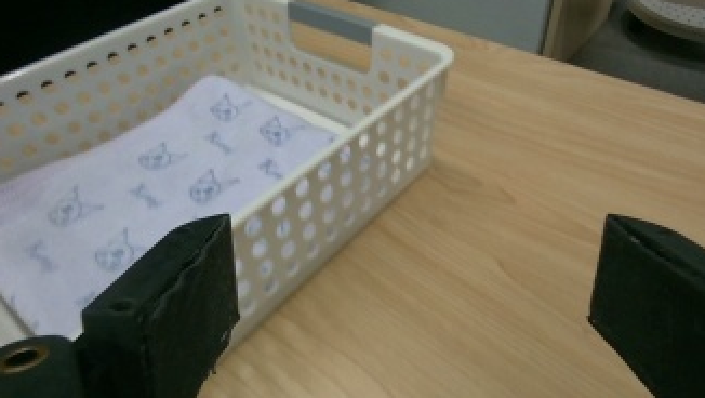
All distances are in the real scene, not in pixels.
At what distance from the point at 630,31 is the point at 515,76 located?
1.581m

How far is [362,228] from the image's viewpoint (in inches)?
11.37

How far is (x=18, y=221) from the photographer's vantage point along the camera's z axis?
0.280 metres

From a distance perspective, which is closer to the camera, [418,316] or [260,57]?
[418,316]

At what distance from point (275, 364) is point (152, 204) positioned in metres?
0.124

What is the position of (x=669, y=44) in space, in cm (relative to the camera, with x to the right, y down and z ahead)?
(108.5, -53.0, 156.2)

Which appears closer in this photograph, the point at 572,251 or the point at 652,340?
the point at 652,340

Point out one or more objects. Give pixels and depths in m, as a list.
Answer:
- basket (370, 154): 0.245 m

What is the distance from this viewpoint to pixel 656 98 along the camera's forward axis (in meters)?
0.366

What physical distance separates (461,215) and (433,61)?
95 millimetres

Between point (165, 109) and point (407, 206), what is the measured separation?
207mm

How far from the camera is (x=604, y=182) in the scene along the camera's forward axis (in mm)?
303

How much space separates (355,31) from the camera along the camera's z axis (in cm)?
31.3

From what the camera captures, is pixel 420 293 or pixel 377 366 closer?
pixel 377 366

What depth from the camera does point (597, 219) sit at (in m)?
0.279

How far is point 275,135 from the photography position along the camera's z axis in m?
0.316

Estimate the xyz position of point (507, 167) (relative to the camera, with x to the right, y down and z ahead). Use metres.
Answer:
(0.107, -0.022, 0.320)

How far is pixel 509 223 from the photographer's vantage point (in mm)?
283
